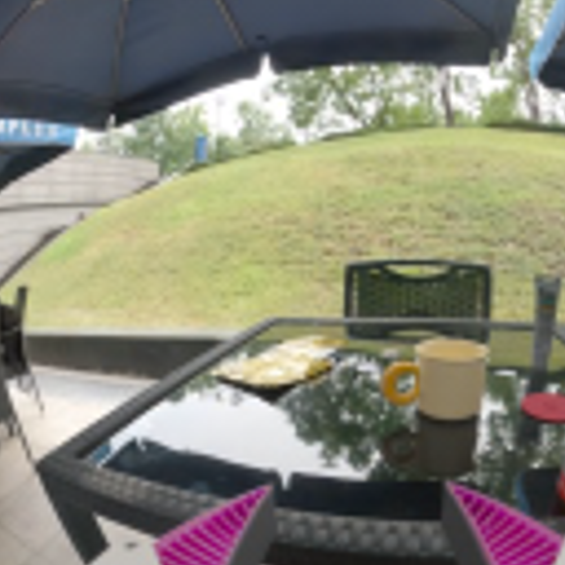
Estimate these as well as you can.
Point [192, 324] lies at roughly 12.3 feet from the camera.
Comparing how far point [302, 412] and point [381, 94] are from the camera, the nearer is point [302, 412].
The vector from point [381, 94] to point [156, 346] has a length of 12.1 feet.
